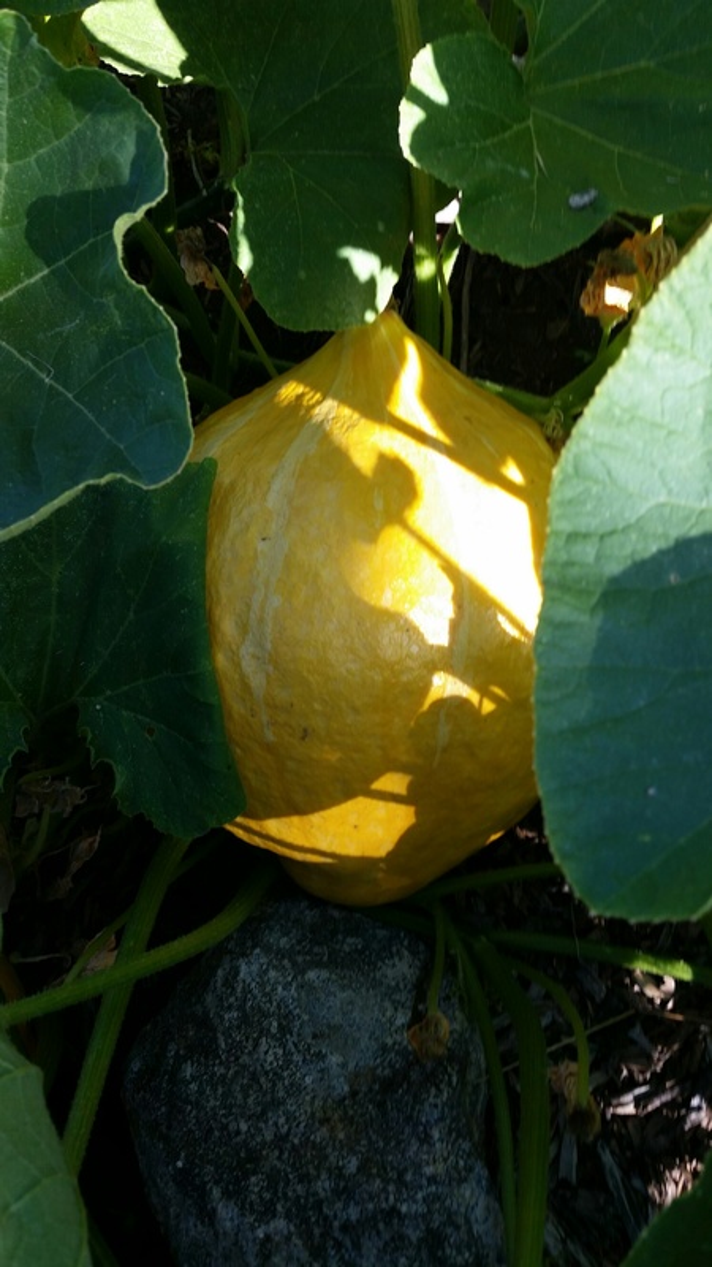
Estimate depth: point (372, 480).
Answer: 1.129 m
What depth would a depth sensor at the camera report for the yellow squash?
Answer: 1.113 m
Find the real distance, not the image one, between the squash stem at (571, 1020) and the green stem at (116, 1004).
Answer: 0.244 m
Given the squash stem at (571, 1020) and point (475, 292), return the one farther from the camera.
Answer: point (475, 292)
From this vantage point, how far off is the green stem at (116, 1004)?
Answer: 1.155 m
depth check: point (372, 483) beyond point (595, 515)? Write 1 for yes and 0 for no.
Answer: 1
